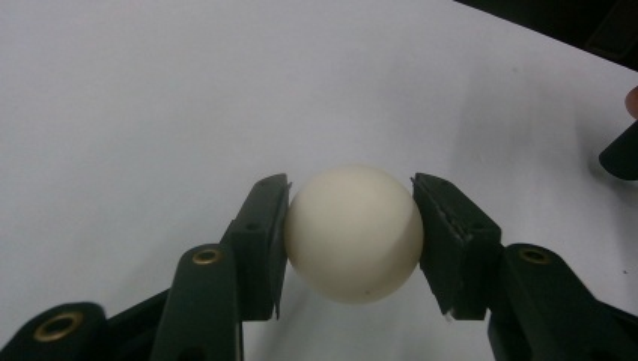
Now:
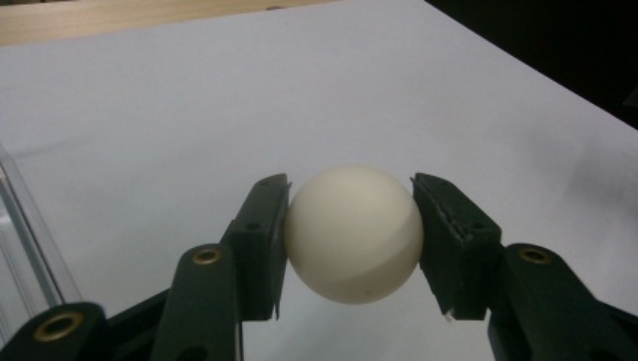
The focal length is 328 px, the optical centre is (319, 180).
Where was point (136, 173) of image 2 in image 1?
out of view
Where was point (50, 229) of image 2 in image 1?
out of view
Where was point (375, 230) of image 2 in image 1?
moved
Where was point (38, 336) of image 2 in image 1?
on the gripper
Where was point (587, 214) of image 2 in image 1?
[476, 195]
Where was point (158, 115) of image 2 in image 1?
out of view
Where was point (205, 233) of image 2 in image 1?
out of view
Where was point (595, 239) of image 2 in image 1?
hidden
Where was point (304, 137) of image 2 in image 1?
out of view
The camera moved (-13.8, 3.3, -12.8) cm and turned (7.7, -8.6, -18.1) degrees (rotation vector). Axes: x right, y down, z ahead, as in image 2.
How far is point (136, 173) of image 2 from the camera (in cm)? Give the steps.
Same point in image 1: out of view, so can't triangulate
Depth by eye ≈ 20.7 cm
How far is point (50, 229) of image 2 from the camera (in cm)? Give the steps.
Same point in image 1: out of view, so can't triangulate
Depth by eye ≈ 17.3 cm
